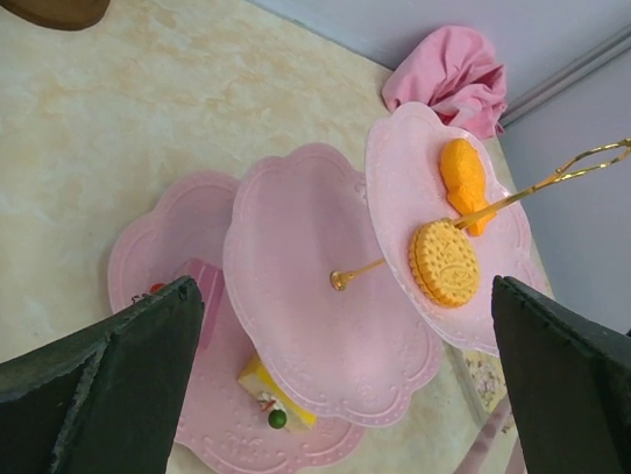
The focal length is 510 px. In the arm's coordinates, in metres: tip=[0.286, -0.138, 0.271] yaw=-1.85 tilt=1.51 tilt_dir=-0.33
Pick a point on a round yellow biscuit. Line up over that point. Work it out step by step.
Round yellow biscuit: pixel (441, 253)
Going straight down, the gripper lands at: (92, 441)
Offset right in the image ≈ 0.097 m
Offset up in the image ≈ 0.072 m
Image right, in the arm's axes = (cos(yaw), sin(yaw)) = (cos(-1.85), sin(-1.85)) = (-0.276, -0.961)
Image up, in the arm's axes = (-sin(yaw), cos(yaw)) = (0.961, -0.276)
Move = offset right × image right + offset up × image up = 0.097 × (-0.276, -0.961) + 0.072 × (0.961, -0.276) = (0.042, -0.113) m
Goal = tip + move = (0.286, -0.138) + (0.042, -0.113) = (0.328, -0.251) m
Length of the move = √(0.042² + (-0.113)²) = 0.121 m
Lined up already (within 0.02 m)? 0.121 ≥ 0.02, so no
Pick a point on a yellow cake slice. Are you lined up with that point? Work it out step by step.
Yellow cake slice: pixel (256, 381)
Going straight down, the gripper lands at: (92, 441)
Offset right in the image ≈ 0.100 m
Offset up in the image ≈ 0.054 m
Image right, in the arm's axes = (cos(yaw), sin(yaw)) = (cos(-1.85), sin(-1.85)) = (-0.276, -0.961)
Image up, in the arm's axes = (-sin(yaw), cos(yaw)) = (0.961, -0.276)
Move = offset right × image right + offset up × image up = 0.100 × (-0.276, -0.961) + 0.054 × (0.961, -0.276) = (0.024, -0.111) m
Goal = tip + move = (0.286, -0.138) + (0.024, -0.111) = (0.310, -0.249) m
Length of the move = √(0.024² + (-0.111)²) = 0.114 m
Lined up (within 0.02 m)? 0.114 ≥ 0.02, so no
